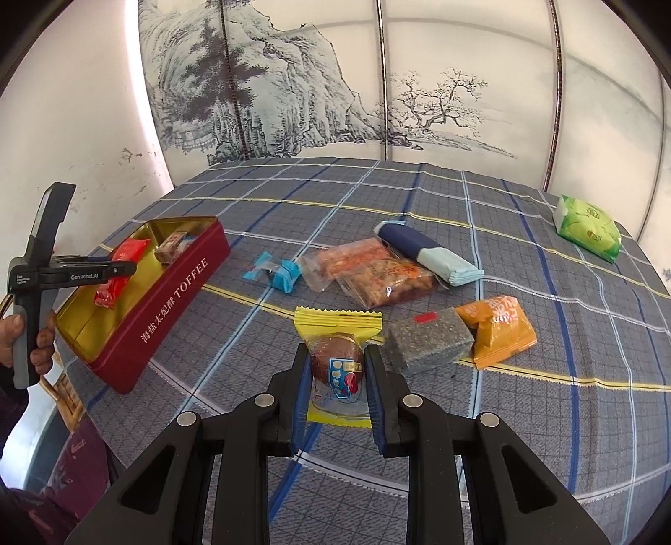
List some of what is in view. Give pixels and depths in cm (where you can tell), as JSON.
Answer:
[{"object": "red tin", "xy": [167, 302], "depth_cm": 22.3}, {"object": "orange packet", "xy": [498, 330], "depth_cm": 17.2}, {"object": "green packet", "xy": [586, 227]}, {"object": "blue candy", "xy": [281, 273], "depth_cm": 25.1}, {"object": "red packet", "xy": [131, 250], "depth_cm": 26.2}, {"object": "grey bar", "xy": [427, 343], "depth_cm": 17.1}]

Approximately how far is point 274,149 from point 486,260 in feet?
2.54

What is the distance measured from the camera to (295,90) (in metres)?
0.62

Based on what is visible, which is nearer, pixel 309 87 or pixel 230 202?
pixel 230 202

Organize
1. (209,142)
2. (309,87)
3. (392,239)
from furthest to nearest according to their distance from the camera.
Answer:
(209,142), (309,87), (392,239)

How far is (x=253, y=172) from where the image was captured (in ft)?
1.98

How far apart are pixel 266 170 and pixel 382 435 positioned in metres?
0.66

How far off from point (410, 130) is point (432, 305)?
61.3 centimetres

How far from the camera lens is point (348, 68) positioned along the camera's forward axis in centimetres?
54.3

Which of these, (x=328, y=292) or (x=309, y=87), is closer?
(x=328, y=292)

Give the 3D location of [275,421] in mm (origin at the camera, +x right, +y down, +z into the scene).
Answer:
(-18, 42, 69)

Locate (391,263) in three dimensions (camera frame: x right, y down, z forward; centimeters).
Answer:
(5.3, -2.0, 24.3)

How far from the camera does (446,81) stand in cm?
48.1

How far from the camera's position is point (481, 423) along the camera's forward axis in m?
0.06

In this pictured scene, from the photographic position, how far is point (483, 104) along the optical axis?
1.565 feet

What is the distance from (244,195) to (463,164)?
585mm

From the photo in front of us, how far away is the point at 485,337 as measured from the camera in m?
0.18

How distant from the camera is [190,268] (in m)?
0.25
